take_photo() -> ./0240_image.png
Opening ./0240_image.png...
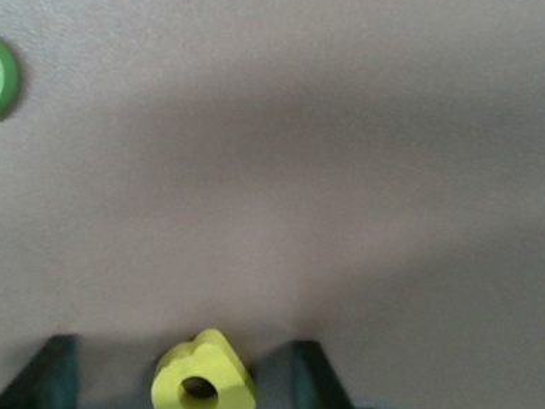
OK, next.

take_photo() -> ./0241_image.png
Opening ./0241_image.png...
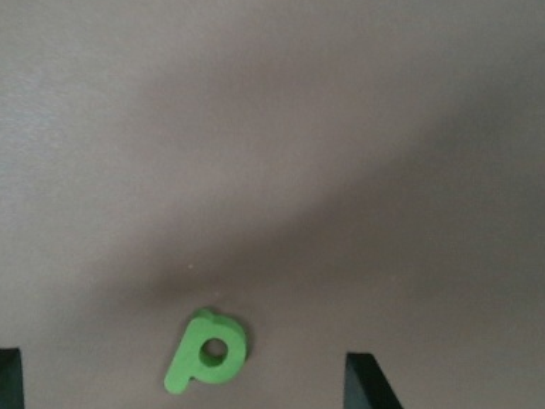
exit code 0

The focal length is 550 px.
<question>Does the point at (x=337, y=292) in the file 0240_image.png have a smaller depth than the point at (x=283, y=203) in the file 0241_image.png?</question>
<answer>yes</answer>
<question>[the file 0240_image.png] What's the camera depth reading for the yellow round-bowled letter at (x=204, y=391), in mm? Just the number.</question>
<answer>155</answer>
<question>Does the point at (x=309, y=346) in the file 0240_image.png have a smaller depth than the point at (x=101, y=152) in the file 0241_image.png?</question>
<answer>yes</answer>
